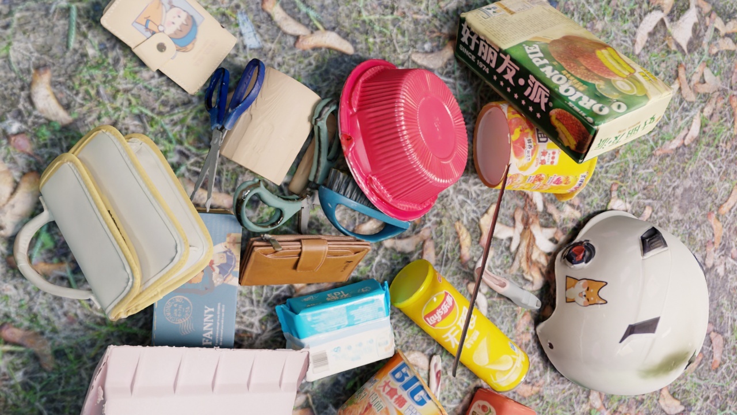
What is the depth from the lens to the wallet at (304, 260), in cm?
59.2
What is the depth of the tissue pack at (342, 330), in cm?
63.6
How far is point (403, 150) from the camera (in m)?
0.570
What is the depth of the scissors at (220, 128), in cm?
54.8
